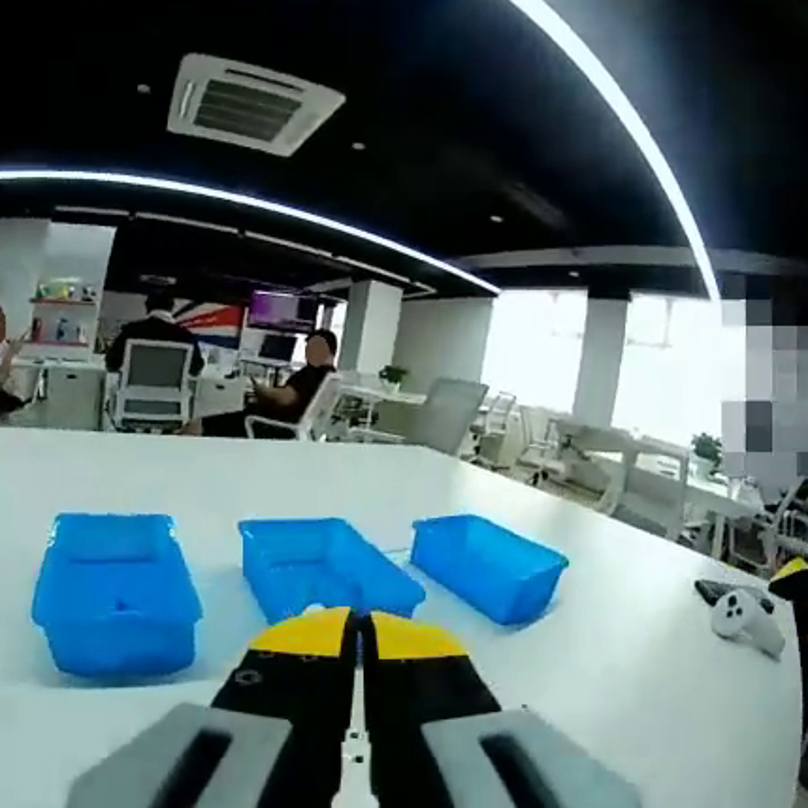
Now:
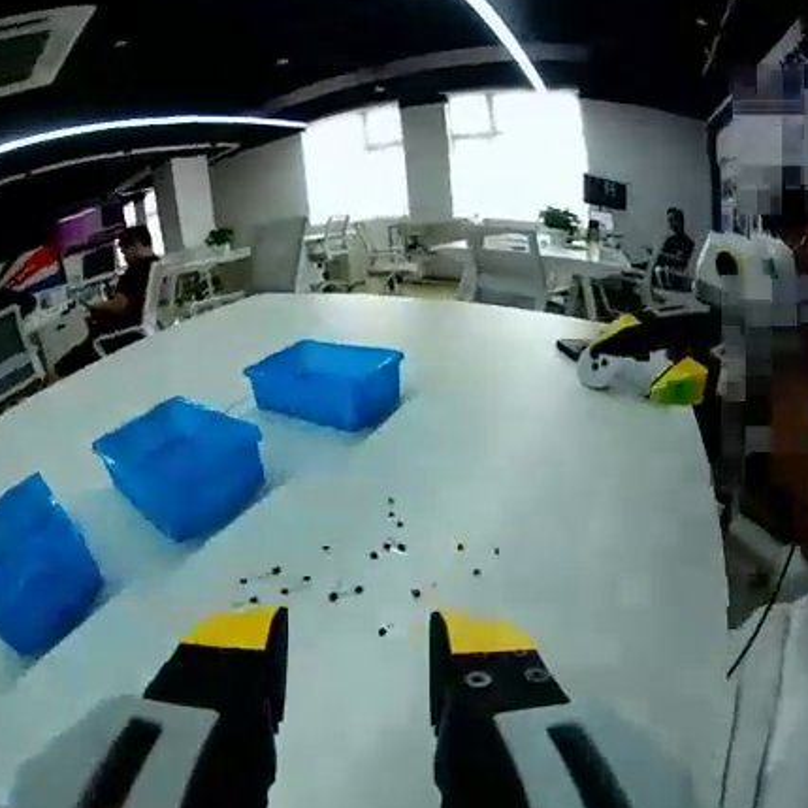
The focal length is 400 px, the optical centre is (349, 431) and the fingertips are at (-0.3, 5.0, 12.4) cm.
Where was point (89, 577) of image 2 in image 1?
[183, 650]
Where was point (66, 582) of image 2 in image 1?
[156, 642]
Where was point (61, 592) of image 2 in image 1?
[143, 644]
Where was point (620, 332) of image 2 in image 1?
[792, 574]
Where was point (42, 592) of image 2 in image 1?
[123, 632]
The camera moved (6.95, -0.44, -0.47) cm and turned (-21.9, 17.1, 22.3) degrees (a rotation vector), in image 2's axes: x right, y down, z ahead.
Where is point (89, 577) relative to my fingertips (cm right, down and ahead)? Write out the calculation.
In image 1: (183, 650)
Lens distortion: too large to triangulate
Depth by eye ~ 25.4 cm
Right of the camera ~ -20.8 cm
Down from the camera ~ 11.6 cm
Offset = (right, down, depth) - fingertips = (-20.8, 11.6, 25.4) - (-0.3, 5.0, 12.4) = (-20.5, 6.6, 13.0) cm
Is that point where the fingertips would close? no
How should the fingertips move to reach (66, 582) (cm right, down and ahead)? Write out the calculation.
In image 1: (156, 642)
Lens distortion: too large to triangulate
Depth by eye ~ 23.6 cm
Right of the camera ~ -21.9 cm
Down from the camera ~ 11.7 cm
Offset = (right, down, depth) - fingertips = (-21.9, 11.7, 23.6) - (-0.3, 5.0, 12.4) = (-21.6, 6.7, 11.2) cm
Is that point where the fingertips would close? no
